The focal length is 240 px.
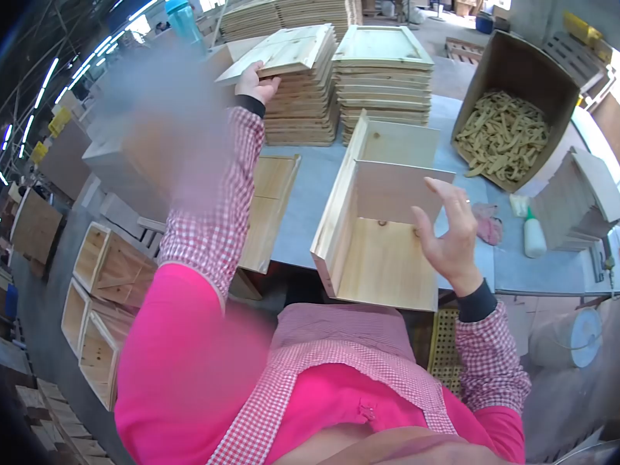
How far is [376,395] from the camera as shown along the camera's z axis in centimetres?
20.6

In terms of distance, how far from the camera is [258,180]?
0.66 m

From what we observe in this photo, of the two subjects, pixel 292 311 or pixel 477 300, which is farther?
pixel 292 311

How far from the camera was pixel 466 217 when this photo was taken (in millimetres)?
245

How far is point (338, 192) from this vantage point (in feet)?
1.19

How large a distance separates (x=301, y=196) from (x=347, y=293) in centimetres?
30.1

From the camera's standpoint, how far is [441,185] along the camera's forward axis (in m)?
0.27

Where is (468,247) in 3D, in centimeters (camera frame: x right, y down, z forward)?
(19.7, 2.0, 25.0)

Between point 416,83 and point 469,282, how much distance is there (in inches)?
18.09

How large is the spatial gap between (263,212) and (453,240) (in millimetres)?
480

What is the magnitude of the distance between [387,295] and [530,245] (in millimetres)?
412

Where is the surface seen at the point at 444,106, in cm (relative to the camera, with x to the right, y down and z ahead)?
(51.8, -49.3, 72.5)

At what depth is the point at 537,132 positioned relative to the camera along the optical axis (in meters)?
0.40

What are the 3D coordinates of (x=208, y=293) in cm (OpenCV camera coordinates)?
(-9.9, 6.0, 21.3)

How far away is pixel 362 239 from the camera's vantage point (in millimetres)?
533

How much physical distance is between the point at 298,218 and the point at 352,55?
0.45m

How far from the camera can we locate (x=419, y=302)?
0.45 m

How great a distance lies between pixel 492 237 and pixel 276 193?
1.910 feet

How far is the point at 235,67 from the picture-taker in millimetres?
422
